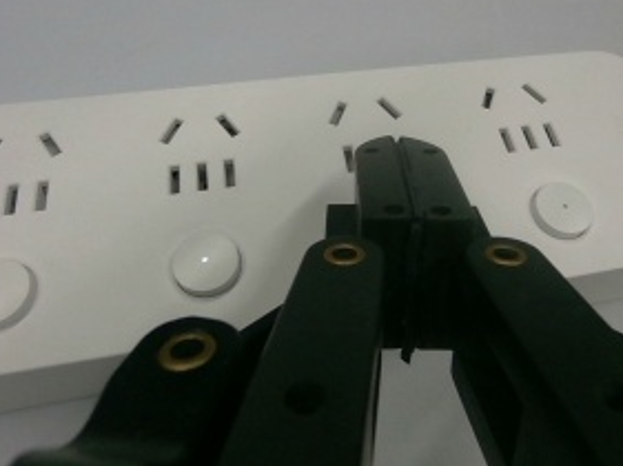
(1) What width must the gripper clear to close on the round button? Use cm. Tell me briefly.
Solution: About 1.5 cm, judging by the image.
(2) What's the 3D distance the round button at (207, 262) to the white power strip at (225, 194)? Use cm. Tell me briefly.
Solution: approx 1.8 cm
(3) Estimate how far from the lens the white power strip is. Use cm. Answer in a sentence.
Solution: The camera is 11.4 cm from the white power strip.
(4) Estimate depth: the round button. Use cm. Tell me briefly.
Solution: 10.4 cm from the camera.
